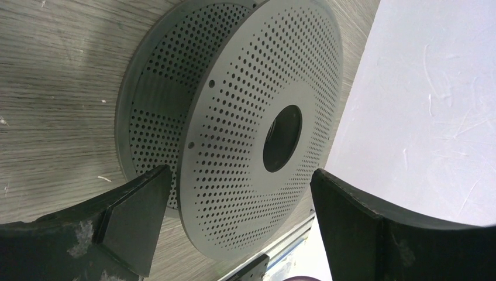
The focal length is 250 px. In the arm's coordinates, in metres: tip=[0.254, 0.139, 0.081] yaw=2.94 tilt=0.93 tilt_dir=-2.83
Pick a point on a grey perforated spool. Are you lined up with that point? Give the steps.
Grey perforated spool: at (271, 81)
Where the gripper would land if lowered vertically: (234, 171)
Error right in the picture ≈ 0.030 m
Error up in the picture ≈ 0.049 m
Picture right, in the arm's axes = (cos(yaw), sin(yaw)) = (cos(2.94), sin(2.94)) = (-0.980, 0.200)
Picture up, in the arm's axes = (-sin(yaw), cos(yaw)) = (-0.200, -0.980)
Move = error right · picture right + error up · picture up = 0.030 · (-0.980, 0.200) + 0.049 · (-0.200, -0.980) = (-0.039, -0.042) m
Target = tip + move = (0.254, 0.139) + (-0.039, -0.042) = (0.215, 0.097) m
Distance to move = √((-0.039)² + (-0.042)²) = 0.057 m
Lined up (within 0.02 m)? 0.057 ≥ 0.02, so no
